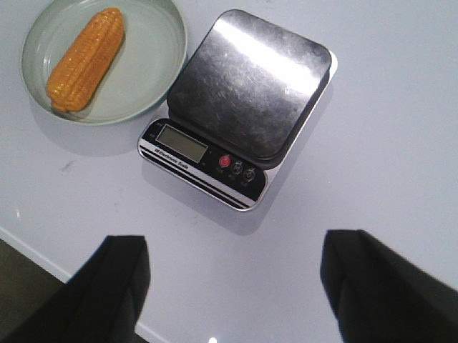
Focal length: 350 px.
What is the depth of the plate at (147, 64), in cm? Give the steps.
Physical size ≈ 19.1 cm
Opposite edges: (21, 62), (183, 62)
Size in pixels = 183 - 21 = 162 px
Depth = focal length * physical size / size in pixels = 350 * 19.1 / 162 = 41.3 cm
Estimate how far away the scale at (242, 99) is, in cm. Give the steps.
Physical size ≈ 19.6 cm
Opposite edges: (191, 184), (281, 28)
Size in pixels = sqrt((281 - 191)^2 + (184 - 28)^2) = 180 px
Depth = focal length * physical size / size in pixels = 350 * 19.6 / 180 = 38.1 cm
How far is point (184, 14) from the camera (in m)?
0.448
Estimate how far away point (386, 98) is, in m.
0.393
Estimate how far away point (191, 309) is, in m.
0.341
